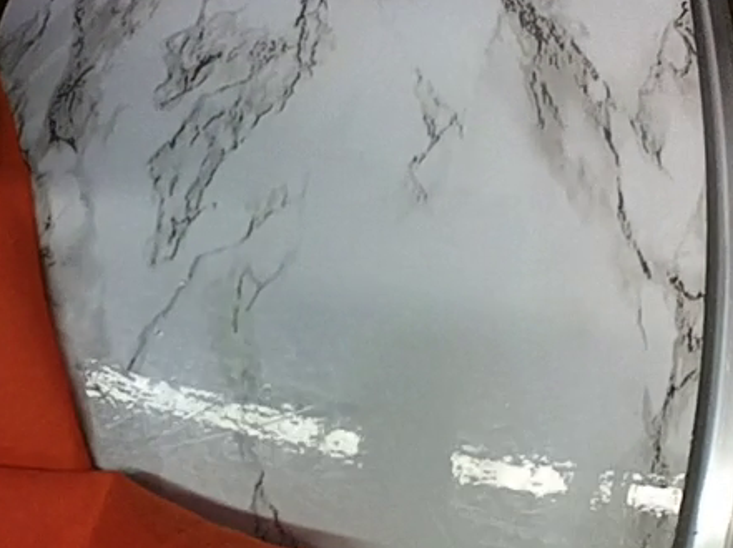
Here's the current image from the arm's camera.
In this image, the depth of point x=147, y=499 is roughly 98 mm.
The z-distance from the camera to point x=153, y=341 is 113 mm.
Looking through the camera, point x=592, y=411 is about 103 mm away.
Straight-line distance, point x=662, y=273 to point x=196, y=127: 110 mm.
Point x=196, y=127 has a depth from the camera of 126 mm.
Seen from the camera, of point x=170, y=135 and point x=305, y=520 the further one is point x=170, y=135.
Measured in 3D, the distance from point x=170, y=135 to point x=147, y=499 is 82 mm.
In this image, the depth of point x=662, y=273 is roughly 109 mm.
